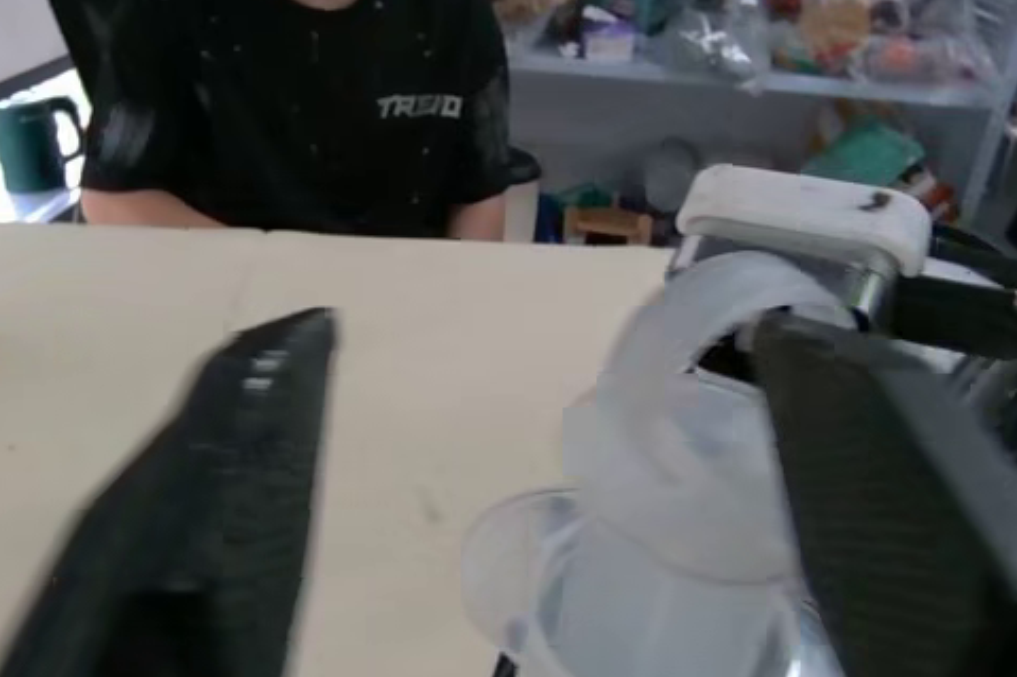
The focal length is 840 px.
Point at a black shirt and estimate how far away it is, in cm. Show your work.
Position in the image: (279, 113)
Edge pixels: (106, 57), (506, 82)
Apparent size = √((506 − 106)² + (82 − 57)²) = 401 px
Physical size ≈ 44.2 cm
Depth = focal length × physical size / apparent size = 840 × 44.2 / 401 = 92.6 cm
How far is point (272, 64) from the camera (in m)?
0.886
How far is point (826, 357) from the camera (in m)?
0.086
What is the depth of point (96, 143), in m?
0.891
